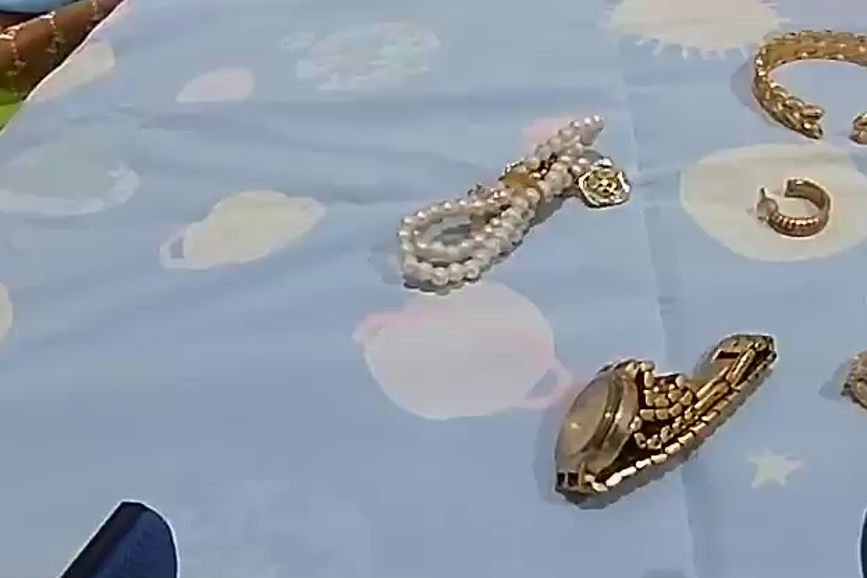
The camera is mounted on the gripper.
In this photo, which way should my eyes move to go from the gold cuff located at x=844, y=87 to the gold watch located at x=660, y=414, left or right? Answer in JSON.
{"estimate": "left"}
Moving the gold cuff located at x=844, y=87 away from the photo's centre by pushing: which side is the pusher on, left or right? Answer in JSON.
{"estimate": "left"}
